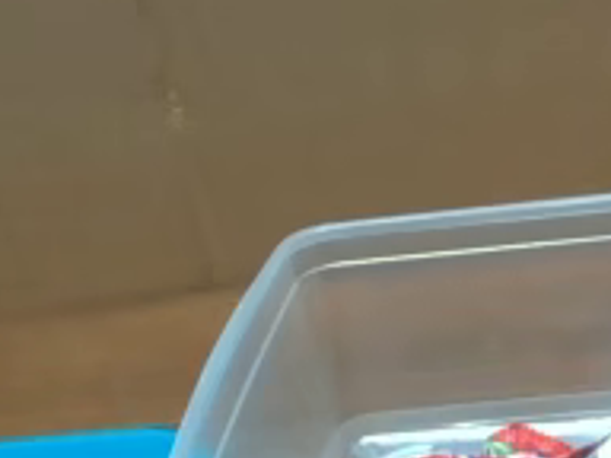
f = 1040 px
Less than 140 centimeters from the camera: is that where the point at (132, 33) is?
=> Yes.
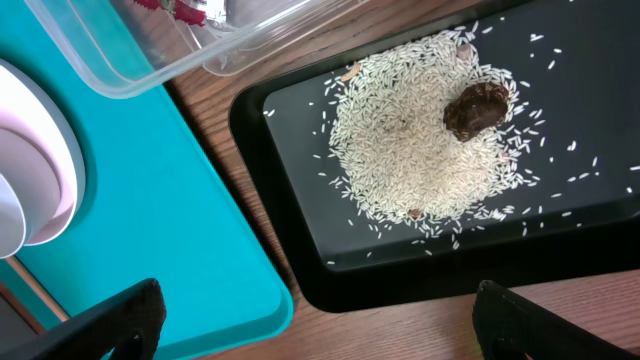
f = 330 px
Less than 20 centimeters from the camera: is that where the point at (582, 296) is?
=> No.
